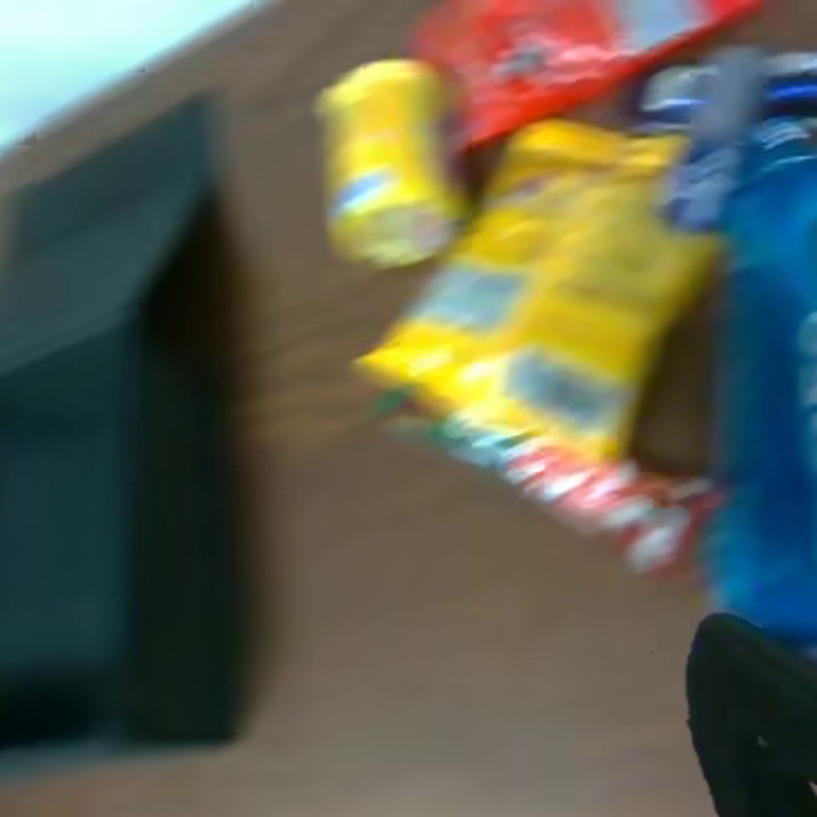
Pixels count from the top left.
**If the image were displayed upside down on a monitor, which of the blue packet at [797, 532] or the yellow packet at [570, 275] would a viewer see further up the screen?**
The blue packet

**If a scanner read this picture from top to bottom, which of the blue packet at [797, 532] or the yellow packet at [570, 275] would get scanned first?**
The yellow packet

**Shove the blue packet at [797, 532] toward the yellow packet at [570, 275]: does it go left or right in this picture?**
Left

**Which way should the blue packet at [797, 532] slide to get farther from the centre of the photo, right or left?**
Right

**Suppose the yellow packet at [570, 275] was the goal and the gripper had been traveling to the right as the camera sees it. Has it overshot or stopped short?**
Stopped short

